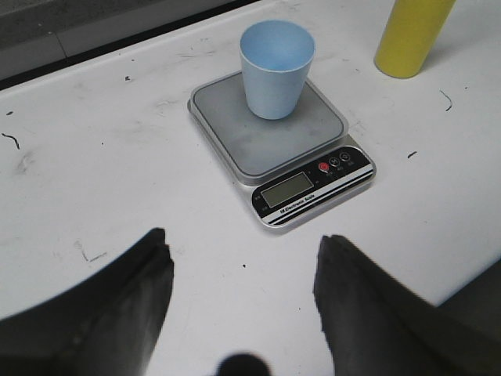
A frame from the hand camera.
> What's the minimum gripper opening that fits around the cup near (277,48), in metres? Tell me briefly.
The real width of the cup near (277,48) is roughly 0.065 m.
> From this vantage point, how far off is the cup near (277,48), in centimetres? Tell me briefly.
Looking through the camera, the cup near (277,48) is about 41.4 cm away.
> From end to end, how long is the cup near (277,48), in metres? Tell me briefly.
Judging from the image, the cup near (277,48) is about 0.101 m long.
